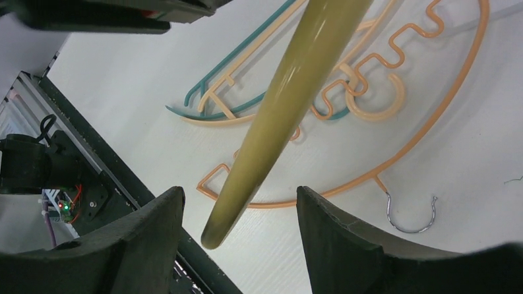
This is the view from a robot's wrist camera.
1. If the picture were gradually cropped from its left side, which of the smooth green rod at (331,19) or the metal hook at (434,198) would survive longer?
the metal hook
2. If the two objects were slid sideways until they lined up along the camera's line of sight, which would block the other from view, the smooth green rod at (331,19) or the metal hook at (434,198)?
the smooth green rod
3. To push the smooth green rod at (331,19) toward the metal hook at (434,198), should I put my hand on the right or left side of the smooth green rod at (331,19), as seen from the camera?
left
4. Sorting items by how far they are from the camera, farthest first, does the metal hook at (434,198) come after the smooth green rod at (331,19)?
no
